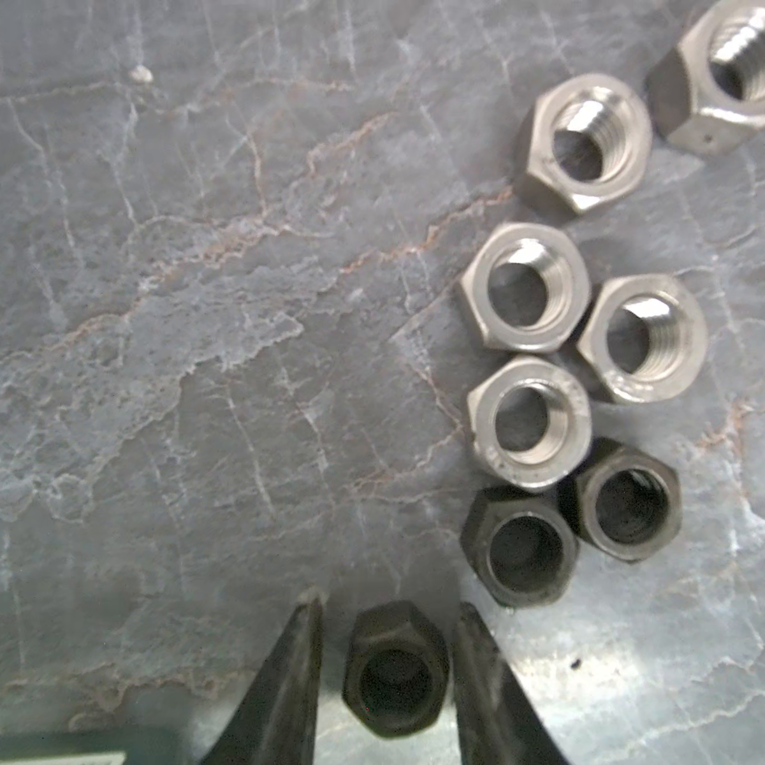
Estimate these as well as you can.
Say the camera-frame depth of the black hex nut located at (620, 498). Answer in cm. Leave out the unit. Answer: 9.4
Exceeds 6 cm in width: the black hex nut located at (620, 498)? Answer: No
